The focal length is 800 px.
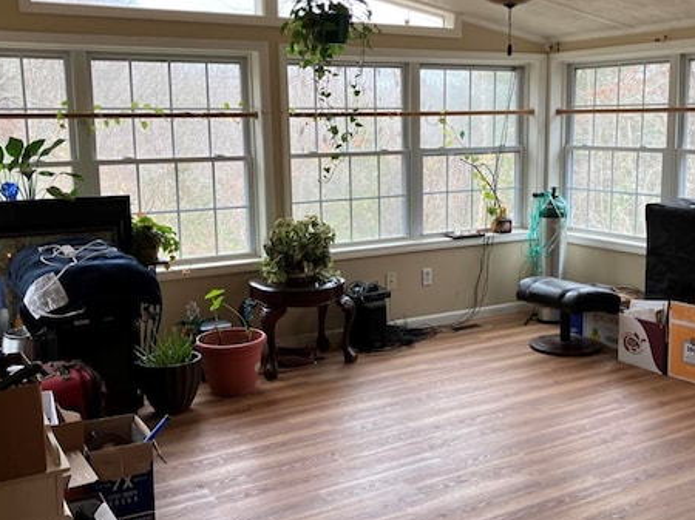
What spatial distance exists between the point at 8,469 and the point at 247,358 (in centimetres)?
262

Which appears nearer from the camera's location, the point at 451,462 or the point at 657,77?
the point at 451,462

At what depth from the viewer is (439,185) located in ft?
19.3

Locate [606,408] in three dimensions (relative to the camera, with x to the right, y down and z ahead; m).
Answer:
(1.36, 0.78, 4.12)

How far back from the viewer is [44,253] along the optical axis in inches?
154

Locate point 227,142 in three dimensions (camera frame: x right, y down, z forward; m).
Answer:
(-0.76, -0.75, 5.17)

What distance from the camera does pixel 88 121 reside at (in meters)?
4.70

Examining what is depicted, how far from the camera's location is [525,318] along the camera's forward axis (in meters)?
5.99

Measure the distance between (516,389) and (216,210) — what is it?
7.23 feet

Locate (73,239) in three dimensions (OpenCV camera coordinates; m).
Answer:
(-1.38, -0.10, 4.13)

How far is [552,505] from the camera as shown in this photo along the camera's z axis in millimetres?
3106

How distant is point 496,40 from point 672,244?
2098mm

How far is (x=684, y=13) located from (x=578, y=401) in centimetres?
252

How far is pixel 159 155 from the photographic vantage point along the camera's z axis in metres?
4.97

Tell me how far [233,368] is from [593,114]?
3.32 metres

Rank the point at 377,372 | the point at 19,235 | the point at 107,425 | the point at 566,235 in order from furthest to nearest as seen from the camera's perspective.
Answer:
the point at 566,235 > the point at 377,372 > the point at 19,235 > the point at 107,425

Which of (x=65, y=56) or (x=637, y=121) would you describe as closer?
(x=65, y=56)

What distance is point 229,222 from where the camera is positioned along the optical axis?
17.2 ft

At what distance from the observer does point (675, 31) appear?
502 cm

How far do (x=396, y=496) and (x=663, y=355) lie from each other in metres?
2.22

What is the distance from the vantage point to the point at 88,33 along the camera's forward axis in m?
4.62

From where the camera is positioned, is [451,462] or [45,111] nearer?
[451,462]

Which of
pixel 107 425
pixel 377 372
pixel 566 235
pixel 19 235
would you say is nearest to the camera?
pixel 107 425
